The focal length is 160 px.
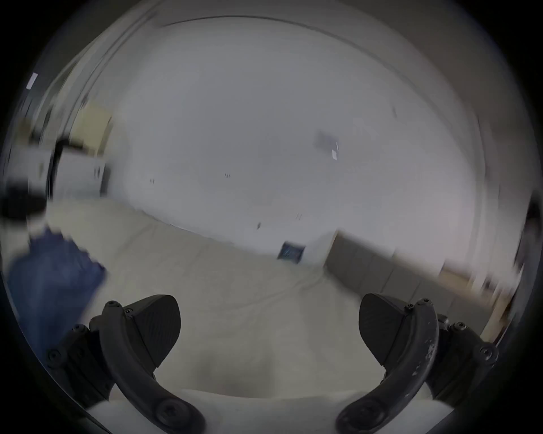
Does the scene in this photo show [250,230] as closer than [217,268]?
No

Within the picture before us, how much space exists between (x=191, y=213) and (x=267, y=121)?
93.6cm

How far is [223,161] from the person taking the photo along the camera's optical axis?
3.710 feet

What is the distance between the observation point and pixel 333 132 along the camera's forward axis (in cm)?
117.1

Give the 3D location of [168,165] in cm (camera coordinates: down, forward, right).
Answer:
(-42.1, 109.1, -83.9)

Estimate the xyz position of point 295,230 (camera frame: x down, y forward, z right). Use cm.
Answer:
(10.1, 123.5, 18.1)

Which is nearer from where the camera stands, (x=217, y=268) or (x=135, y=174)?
(x=217, y=268)

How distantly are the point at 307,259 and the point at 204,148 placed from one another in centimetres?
121.0

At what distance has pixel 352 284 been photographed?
74.9 cm

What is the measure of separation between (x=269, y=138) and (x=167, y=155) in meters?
0.843

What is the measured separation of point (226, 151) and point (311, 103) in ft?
2.728

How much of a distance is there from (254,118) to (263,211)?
2.436 feet

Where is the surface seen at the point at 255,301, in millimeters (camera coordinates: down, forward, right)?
(295, 514, -57)

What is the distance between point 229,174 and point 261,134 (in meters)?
0.400

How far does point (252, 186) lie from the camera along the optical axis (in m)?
1.172

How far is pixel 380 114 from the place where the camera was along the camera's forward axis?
117.3 cm

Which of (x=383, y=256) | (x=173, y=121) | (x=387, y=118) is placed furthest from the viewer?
(x=387, y=118)

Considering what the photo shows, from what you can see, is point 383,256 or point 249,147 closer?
point 383,256

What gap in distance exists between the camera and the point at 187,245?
30.76 inches

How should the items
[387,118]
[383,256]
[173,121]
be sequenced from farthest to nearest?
[387,118] > [173,121] > [383,256]

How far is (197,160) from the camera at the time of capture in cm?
111.0

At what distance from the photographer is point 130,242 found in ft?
1.730

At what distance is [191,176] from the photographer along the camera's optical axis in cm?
112.0
